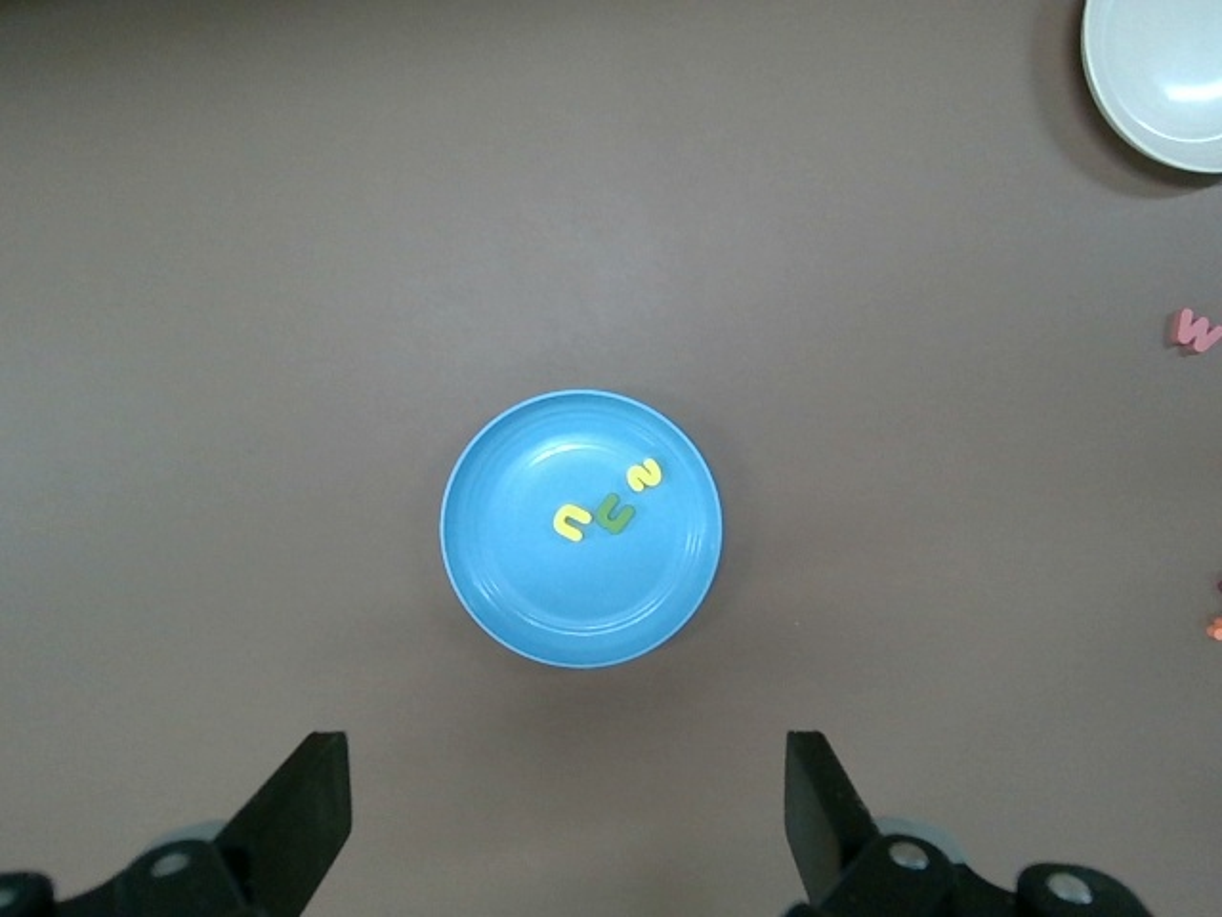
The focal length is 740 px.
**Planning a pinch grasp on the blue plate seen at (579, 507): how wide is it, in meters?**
about 0.197 meters

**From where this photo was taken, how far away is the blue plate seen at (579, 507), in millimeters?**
about 535 millimeters

